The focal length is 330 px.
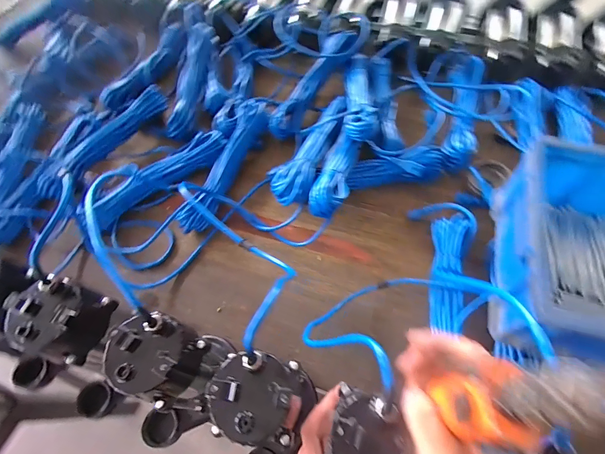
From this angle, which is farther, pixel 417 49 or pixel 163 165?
pixel 417 49

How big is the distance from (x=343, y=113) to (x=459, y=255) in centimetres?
40.2

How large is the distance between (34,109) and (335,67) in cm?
80.3

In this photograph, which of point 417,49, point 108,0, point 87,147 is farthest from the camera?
point 108,0

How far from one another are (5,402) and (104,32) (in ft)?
3.57

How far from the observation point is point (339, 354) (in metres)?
0.58

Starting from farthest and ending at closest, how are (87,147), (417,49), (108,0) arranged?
1. (108,0)
2. (417,49)
3. (87,147)

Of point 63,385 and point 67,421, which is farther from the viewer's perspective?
point 67,421

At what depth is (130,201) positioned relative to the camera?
69.0 centimetres

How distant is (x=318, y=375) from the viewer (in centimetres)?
57.1

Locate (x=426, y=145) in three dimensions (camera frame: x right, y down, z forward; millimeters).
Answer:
(277, -182, 745)

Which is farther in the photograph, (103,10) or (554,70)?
(103,10)

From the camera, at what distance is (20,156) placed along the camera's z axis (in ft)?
2.58

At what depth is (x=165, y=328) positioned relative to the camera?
0.37 metres

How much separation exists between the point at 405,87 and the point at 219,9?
0.60m

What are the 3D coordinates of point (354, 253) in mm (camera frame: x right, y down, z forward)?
(103, 52, 663)

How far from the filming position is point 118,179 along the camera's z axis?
69.2cm

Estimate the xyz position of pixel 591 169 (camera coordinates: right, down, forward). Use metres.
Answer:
(0.443, -0.088, 0.511)

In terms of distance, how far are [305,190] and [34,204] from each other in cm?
61.4

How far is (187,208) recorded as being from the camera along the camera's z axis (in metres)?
0.66

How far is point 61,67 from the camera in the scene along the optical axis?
96.1cm

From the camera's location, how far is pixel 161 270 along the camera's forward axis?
66.5 centimetres

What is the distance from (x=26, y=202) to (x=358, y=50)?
0.88m
